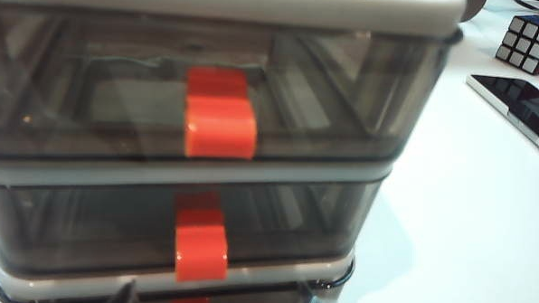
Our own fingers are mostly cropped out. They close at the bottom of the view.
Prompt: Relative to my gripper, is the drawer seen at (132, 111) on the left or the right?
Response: left

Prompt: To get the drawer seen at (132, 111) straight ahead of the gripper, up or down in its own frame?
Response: up

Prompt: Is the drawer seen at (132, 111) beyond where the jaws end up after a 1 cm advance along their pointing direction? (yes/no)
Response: yes

